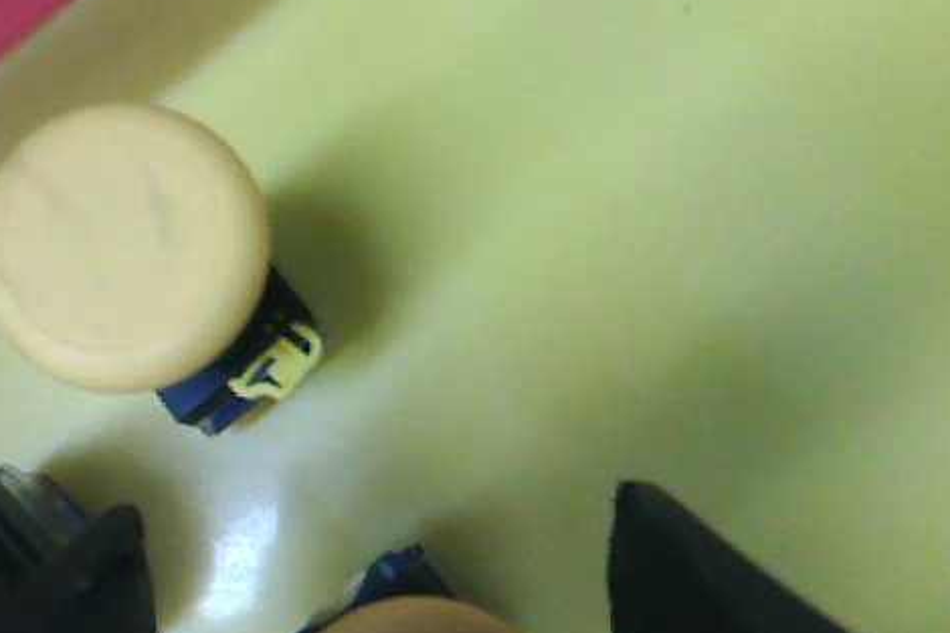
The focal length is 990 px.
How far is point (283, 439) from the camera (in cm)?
19.8
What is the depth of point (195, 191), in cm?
13.0
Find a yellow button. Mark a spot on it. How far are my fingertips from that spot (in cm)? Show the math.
Where the fingertips would meet: at (394, 574), depth ≈ 11.7 cm
Yellow button: at (122, 227), depth ≈ 12.9 cm
Ahead = object depth − fingertip depth = 12.9 − 11.7 = 1.2 cm
Right of the fingertips ≈ -3.5 cm
Down from the fingertips ≈ -4.1 cm
Total distance = √(ahead² + right² + down²) = √(1.2² + (-3.5)² + (-4.1)²) = 5.5 cm
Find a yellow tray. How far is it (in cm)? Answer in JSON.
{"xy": [629, 132], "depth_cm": 20.4}
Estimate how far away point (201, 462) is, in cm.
19.8
